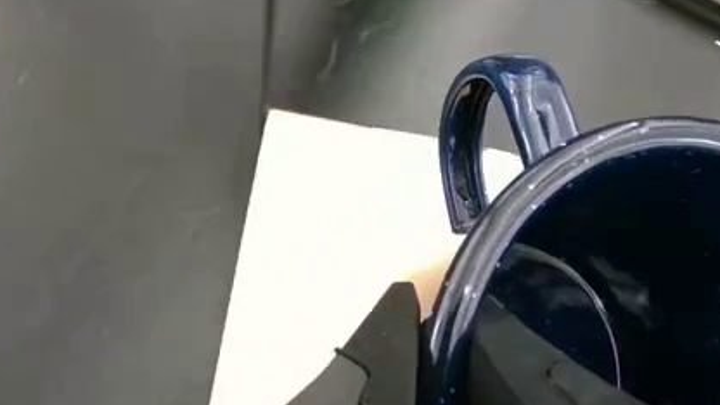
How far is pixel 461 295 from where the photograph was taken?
0.284 feet

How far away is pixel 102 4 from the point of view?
31.5 cm

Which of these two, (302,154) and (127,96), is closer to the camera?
(302,154)

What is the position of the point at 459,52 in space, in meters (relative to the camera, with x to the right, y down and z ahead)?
(0.062, -0.093, 0.349)

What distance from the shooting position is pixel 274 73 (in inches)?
12.55

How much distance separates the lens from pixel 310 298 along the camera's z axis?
22.9 centimetres

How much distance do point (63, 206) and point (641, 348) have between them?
252 mm

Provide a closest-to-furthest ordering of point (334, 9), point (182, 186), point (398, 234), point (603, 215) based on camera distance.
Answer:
point (603, 215)
point (398, 234)
point (182, 186)
point (334, 9)

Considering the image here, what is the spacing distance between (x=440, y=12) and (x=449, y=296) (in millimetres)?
305

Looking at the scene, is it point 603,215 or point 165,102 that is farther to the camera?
point 165,102

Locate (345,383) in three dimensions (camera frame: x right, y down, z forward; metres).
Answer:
(-0.002, 0.021, 0.066)

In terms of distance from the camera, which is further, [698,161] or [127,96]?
[127,96]

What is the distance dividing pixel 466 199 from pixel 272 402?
0.117 m

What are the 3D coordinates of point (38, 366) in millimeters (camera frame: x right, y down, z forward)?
(-139, 71, 244)

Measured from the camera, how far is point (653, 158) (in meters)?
0.104

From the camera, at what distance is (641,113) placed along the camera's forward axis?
0.359 meters

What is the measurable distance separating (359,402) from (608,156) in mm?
64

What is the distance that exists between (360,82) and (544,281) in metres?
0.207

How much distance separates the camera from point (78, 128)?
0.939ft

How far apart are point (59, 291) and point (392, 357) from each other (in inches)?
9.14

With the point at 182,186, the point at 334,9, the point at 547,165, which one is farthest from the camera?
the point at 334,9

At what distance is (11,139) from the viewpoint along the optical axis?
278 mm

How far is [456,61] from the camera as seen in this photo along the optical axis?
346 millimetres
